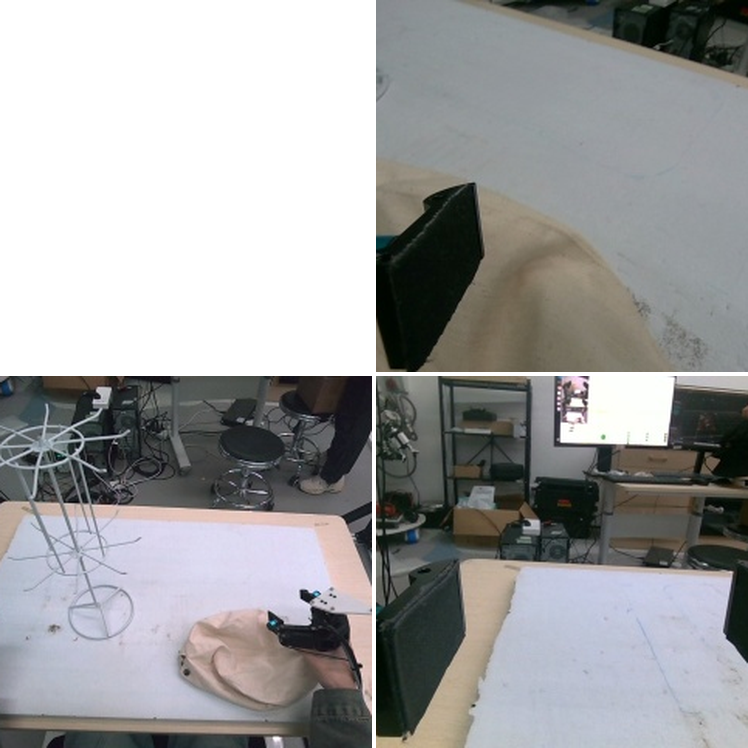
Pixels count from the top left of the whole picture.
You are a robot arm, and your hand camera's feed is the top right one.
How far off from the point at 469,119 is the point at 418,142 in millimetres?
48

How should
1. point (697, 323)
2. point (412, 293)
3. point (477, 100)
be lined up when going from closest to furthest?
point (412, 293) < point (697, 323) < point (477, 100)

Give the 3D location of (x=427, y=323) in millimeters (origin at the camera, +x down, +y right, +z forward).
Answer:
(29, -28, 73)

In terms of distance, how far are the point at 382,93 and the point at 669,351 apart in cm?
34.0

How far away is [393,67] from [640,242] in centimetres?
34.2

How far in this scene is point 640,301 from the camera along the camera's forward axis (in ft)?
0.586

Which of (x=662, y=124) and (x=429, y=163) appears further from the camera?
(x=662, y=124)

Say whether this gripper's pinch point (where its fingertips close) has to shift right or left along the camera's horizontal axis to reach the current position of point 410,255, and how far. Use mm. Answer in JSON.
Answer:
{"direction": "left", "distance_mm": 47}

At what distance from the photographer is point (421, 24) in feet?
1.614

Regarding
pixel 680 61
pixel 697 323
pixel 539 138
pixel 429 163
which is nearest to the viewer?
pixel 697 323

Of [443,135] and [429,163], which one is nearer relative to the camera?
[429,163]

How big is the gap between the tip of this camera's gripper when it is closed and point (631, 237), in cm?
10.5

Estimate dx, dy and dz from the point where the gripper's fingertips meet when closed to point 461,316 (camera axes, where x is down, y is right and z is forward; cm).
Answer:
(5.9, -6.7, 6.1)

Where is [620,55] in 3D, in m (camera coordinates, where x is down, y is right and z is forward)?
(-0.163, 0.073, 0.413)

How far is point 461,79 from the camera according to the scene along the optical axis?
1.203ft

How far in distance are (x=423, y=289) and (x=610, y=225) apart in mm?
158

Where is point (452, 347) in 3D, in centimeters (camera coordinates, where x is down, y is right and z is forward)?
(7.7, -5.1, 16.4)

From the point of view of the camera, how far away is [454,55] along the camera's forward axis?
16.35 inches

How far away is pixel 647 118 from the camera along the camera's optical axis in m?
0.309

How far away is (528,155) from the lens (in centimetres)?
27.2

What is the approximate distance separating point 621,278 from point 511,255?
0.063m

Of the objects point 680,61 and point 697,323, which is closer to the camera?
point 697,323

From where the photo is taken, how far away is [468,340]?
166 mm

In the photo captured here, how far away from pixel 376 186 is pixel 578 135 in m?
0.155

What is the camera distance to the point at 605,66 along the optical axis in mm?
392

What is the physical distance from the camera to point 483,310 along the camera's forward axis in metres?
0.172

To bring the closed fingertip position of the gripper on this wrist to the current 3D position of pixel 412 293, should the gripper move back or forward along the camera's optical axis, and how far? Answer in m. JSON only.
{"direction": "back", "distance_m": 0.044}
